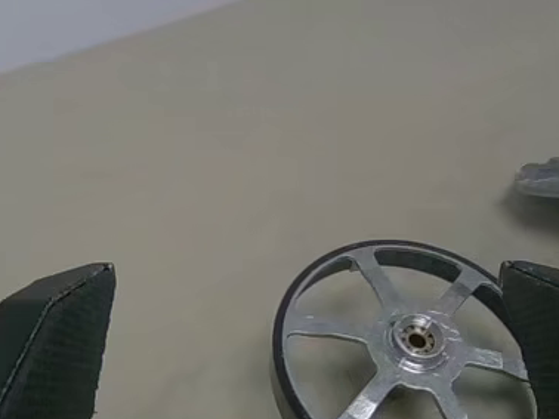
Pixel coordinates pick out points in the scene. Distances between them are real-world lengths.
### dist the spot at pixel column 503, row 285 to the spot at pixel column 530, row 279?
0.4 inches

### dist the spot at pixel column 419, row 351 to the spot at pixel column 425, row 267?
1.5 inches

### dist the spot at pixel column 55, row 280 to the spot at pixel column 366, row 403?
4.2 inches

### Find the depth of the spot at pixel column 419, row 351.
6.9 inches

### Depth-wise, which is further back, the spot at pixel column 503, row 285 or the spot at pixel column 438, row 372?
the spot at pixel column 438, row 372

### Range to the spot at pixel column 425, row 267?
8.0 inches

